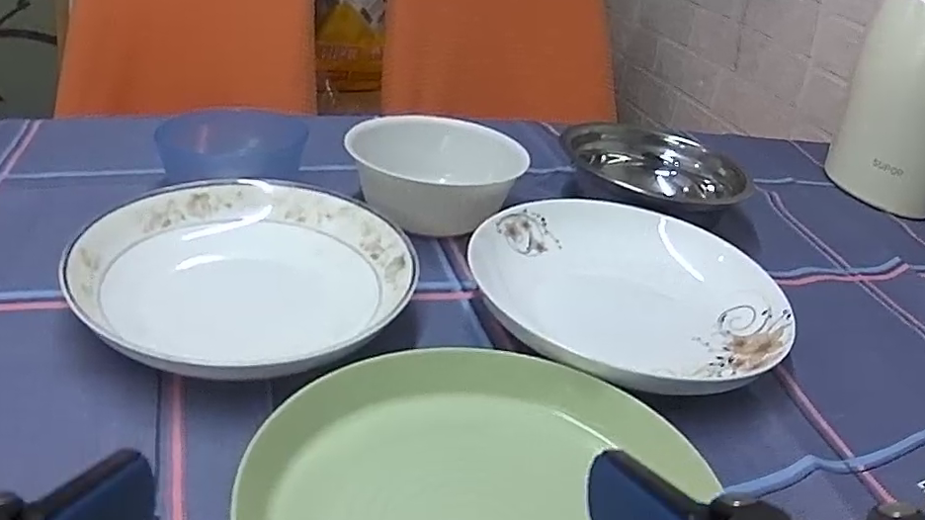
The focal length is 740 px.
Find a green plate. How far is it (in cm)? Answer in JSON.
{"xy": [411, 517], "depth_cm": 26.0}
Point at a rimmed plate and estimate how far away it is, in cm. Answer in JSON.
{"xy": [224, 280], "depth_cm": 38.0}
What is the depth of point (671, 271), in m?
0.420
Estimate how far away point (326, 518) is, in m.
0.255
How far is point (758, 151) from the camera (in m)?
0.681
